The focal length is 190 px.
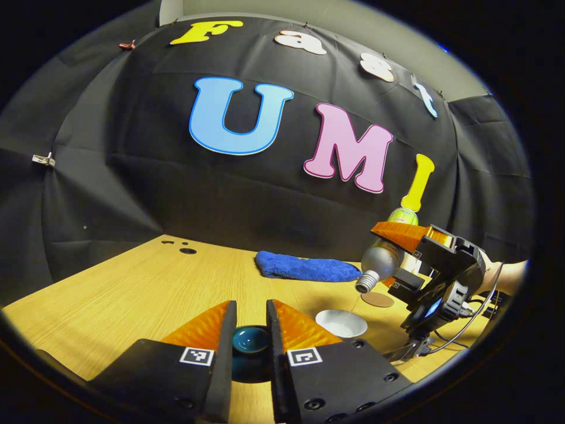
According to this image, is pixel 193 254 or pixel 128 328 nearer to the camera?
pixel 128 328

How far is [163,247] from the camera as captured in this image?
0.497m

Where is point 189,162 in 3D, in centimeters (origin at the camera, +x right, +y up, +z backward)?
(-29.0, 18.3, -53.2)

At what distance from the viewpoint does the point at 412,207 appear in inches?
28.97

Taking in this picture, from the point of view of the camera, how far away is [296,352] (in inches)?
2.40

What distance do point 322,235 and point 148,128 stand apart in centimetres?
76.7

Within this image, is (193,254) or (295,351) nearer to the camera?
(295,351)

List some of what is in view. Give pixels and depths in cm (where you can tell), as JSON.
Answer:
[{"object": "white teacup", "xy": [342, 323], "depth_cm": 23.9}, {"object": "round brown coaster", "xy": [376, 299], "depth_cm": 39.6}, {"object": "dark teal teacup lid", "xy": [251, 341], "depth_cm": 8.8}, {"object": "wooden table", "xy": [140, 294], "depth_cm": 22.0}, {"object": "folded blue cloth", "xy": [305, 268], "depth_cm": 52.7}, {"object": "water bottle", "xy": [381, 260]}]

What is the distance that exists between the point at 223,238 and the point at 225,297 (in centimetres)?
35.8

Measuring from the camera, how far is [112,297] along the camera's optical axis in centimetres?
17.3

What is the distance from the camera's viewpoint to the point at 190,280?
1.126 ft

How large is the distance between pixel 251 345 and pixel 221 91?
0.700 metres

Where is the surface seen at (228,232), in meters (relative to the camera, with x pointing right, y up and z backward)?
(-0.189, -0.084, -0.641)

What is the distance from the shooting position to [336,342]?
0.232 feet

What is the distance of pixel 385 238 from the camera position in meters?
0.244

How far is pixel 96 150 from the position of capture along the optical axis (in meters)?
0.375

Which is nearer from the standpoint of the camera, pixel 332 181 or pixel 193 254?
pixel 193 254

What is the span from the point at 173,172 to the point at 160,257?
30.8 cm
